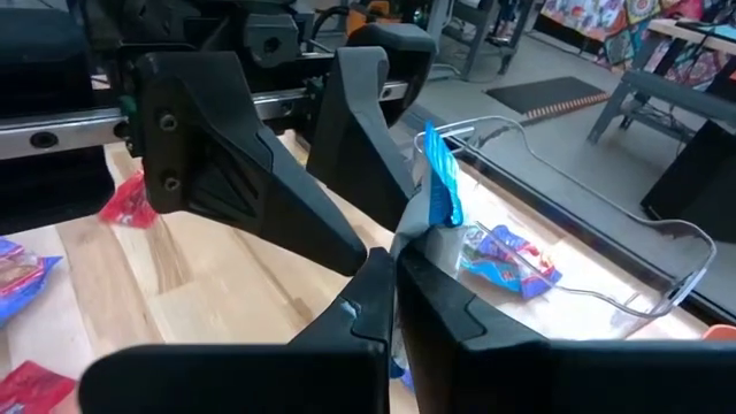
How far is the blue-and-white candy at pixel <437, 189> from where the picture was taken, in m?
0.100m.
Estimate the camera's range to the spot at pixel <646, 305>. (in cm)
40.3cm.
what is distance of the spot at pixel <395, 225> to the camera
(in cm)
13.4cm.
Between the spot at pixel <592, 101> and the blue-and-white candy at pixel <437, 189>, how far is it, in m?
3.993m.
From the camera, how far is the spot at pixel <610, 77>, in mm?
4101mm.
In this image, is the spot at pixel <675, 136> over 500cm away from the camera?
No.
